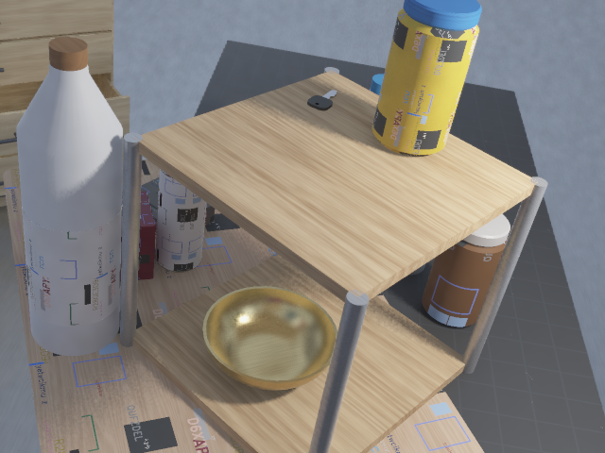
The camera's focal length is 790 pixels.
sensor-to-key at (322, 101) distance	76.8cm.
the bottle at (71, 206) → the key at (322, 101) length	25.7cm.
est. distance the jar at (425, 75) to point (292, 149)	13.0cm.
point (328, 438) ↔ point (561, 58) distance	370.5cm.
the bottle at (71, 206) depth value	67.9cm.
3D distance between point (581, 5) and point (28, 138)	461.9cm.
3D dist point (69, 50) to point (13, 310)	153.6cm.
